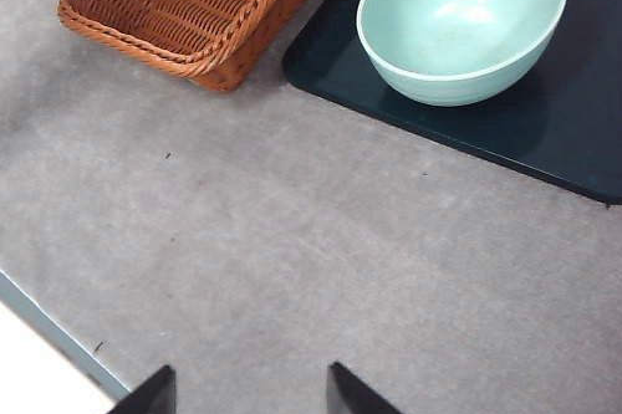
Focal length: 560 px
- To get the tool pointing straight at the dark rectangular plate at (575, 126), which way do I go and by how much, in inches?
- Right: 7.8 inches / up: 0.7 inches
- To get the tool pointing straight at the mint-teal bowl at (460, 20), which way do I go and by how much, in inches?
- Right: 5.8 inches / up: 3.1 inches
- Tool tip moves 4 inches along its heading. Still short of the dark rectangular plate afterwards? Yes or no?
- Yes
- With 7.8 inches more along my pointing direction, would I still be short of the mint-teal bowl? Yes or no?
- Yes
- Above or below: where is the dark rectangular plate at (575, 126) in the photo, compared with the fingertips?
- Above
